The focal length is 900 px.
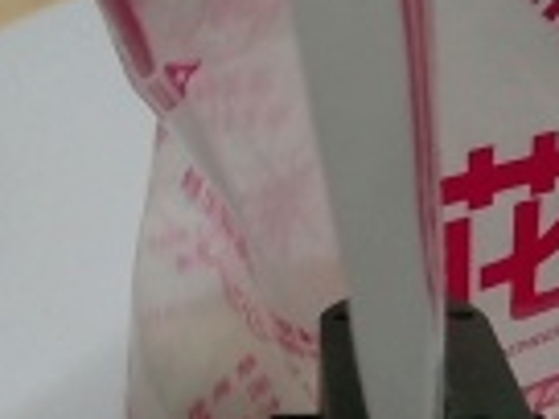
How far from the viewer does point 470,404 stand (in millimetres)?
84

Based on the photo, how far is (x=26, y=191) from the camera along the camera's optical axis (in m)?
0.336

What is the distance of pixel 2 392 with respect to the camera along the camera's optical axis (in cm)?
25.6

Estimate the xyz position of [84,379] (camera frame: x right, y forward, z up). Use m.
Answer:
(-0.057, 0.261, -0.050)

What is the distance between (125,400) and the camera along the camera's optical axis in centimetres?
25.4

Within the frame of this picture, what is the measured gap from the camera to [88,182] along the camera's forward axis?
1.122 feet

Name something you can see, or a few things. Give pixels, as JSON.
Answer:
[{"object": "red-and-white printed bag", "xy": [413, 125]}]

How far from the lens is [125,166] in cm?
35.1

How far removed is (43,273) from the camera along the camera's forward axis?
29.9cm

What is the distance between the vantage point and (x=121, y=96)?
39.3cm
